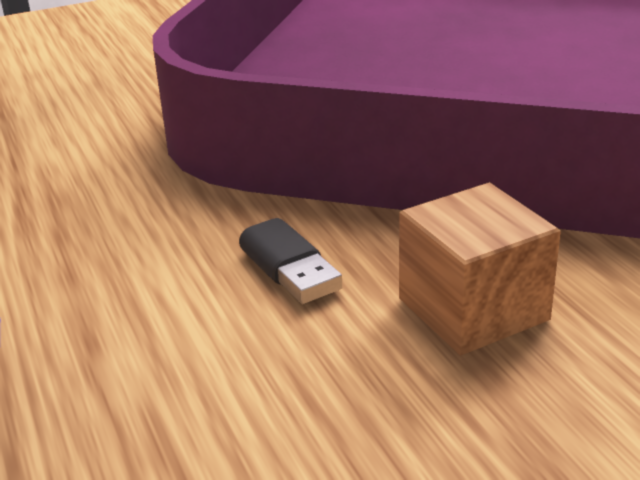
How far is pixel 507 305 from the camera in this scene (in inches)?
8.44

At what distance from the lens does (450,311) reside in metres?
0.213

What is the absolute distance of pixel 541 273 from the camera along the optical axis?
215 mm

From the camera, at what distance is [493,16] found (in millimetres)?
399

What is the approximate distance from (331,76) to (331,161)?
8.9 cm

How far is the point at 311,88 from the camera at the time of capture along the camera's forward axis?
26.0cm

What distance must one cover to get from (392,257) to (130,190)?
3.49 inches

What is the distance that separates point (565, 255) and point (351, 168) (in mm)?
65

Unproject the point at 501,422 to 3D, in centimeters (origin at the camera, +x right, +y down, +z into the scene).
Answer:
(3.8, 3.8, 19.7)

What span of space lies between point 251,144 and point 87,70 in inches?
5.08

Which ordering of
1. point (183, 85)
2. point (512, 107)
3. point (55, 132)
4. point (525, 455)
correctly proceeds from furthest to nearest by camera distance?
point (55, 132) > point (183, 85) > point (512, 107) > point (525, 455)

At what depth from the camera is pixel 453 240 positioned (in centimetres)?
20.9

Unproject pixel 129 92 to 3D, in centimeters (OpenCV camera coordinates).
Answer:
(-7.2, -5.6, 35.4)

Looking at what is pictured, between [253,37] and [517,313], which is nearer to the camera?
[517,313]

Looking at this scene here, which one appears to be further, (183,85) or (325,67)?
(325,67)

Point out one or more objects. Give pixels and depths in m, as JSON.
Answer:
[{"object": "plug", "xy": [290, 260], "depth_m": 0.240}]

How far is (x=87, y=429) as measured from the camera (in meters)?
0.200

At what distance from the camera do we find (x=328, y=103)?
0.261 m
